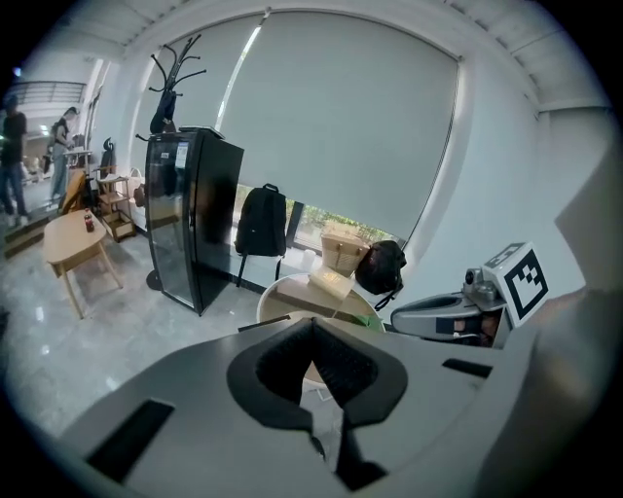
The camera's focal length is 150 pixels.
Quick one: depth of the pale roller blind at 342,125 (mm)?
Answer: 902
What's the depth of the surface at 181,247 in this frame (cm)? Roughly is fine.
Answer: 66
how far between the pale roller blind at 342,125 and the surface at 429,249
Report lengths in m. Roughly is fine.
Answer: 1.11
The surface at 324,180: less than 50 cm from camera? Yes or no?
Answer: No
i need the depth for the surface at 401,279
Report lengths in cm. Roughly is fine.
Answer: 109
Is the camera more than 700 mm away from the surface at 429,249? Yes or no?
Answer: Yes
